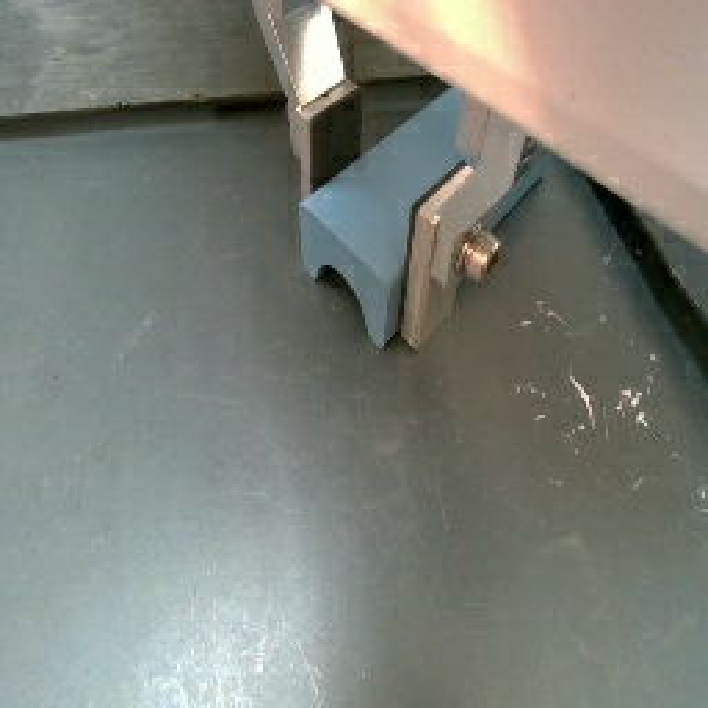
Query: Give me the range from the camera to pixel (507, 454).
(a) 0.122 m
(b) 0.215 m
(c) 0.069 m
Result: a
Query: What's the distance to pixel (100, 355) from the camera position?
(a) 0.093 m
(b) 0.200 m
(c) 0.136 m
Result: c
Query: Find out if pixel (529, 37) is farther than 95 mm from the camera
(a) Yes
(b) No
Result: b
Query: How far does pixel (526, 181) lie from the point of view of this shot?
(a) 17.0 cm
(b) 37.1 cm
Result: a
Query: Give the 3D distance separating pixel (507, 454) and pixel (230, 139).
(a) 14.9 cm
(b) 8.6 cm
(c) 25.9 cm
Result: a
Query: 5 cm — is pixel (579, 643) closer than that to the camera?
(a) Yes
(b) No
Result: b
